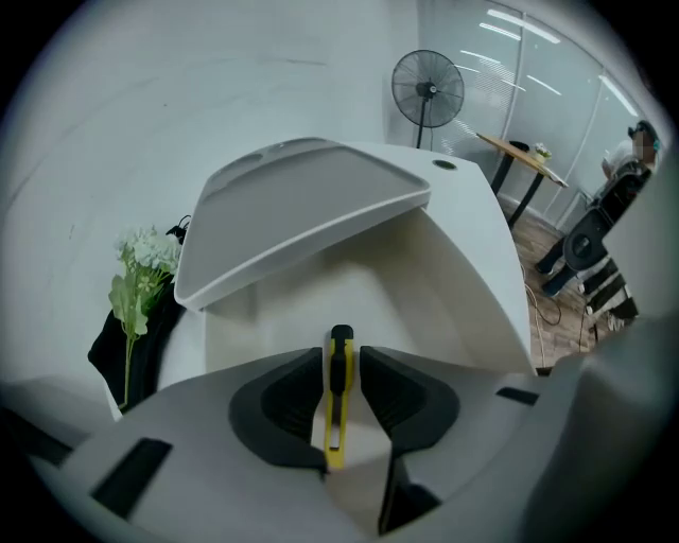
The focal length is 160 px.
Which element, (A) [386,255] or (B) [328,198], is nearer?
(B) [328,198]

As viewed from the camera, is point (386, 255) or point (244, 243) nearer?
point (244, 243)

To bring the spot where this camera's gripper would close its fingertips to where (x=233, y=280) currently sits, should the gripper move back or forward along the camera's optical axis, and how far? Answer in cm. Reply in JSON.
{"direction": "back", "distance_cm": 2.5}

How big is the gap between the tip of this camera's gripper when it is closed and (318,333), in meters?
0.036

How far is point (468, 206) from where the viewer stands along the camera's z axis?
8.50 inches

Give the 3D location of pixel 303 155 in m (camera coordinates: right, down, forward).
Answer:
(-0.043, -0.147, 0.175)

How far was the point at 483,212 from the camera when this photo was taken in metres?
0.206

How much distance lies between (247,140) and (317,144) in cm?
31.0

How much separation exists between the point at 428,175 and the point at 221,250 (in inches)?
14.75

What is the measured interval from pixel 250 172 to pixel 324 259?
0.145 metres

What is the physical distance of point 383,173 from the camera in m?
0.133

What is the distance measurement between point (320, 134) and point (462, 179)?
62.3 cm

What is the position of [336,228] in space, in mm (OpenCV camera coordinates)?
(-1, -26, 95)

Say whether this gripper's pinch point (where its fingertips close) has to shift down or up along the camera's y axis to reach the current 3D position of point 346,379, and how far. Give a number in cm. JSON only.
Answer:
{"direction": "down", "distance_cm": 2.1}

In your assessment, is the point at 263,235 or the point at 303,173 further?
the point at 303,173

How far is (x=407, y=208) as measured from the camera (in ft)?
0.361

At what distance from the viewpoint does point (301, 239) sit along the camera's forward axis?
0.090 meters

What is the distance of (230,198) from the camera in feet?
0.452

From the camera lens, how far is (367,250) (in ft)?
0.576

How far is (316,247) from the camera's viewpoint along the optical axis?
9.7 centimetres

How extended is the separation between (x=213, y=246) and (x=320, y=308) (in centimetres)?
10.5

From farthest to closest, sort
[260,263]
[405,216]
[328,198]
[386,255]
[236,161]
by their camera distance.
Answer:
[236,161] → [386,255] → [405,216] → [328,198] → [260,263]

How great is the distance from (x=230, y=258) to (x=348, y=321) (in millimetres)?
106

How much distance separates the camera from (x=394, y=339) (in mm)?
126

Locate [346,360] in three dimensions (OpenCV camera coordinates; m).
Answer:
(0.006, 0.061, 0.101)

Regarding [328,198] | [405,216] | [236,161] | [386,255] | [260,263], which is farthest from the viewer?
[236,161]

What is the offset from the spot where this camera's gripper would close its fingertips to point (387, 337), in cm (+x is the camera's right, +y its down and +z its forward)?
(3.4, 0.4, 1.8)
